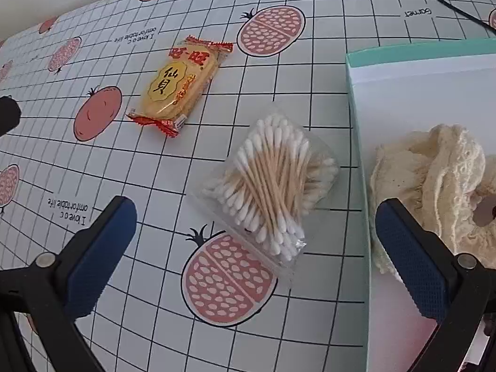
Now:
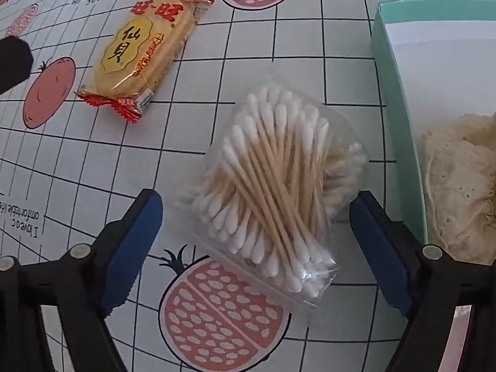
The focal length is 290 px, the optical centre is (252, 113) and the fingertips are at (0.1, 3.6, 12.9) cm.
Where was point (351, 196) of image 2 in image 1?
[323, 196]
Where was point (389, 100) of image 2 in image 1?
[353, 124]
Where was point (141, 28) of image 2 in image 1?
[178, 70]
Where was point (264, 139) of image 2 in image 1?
[266, 151]
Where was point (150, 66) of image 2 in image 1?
[185, 97]
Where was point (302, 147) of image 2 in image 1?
[290, 158]
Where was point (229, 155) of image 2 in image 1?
[242, 159]
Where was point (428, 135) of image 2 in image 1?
[380, 147]
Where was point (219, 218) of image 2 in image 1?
[231, 199]
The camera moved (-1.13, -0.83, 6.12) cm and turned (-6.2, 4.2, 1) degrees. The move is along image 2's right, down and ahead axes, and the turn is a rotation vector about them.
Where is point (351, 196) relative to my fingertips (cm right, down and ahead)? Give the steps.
In image 1: (323, 196)
Lens distortion: small
Corrected for the turn = (323, 196) rotated by (6.2, -4.2, -1) degrees = (300, 161)
Shift in x = 300 − 351 = -51 px
Pixels from centre = 300 − 252 = 48 px
Depth = (focal length × move right − pixels from centre × move ahead) ÷ shift = (290 × (-1.13) − 48 × 6.12) ÷ (-51) = (-327.7 − 293.76) ÷ (-51) = -621.46 ÷ (-51) = 12.2 cm
Right of the camera ≈ 4.5 cm
Down from the camera ≈ 3.7 cm
From the fingertips = (right, down, depth) − fingertips = (4.5, 3.7, 12.2) − (0.1, 3.6, 12.9) = (4.4, 0.1, -0.7) cm
Between the fingers? maybe
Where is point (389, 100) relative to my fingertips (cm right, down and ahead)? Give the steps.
In image 1: (353, 124)
Lens distortion: too large to triangulate
Depth ≈ 12.7 cm
Right of the camera ≈ 6.5 cm
Down from the camera ≈ -0.6 cm
From the fingertips = (right, down, depth) − fingertips = (6.5, -0.6, 12.7) − (0.1, 3.6, 12.9) = (6.4, -4.2, -0.2) cm
Between the fingers? no
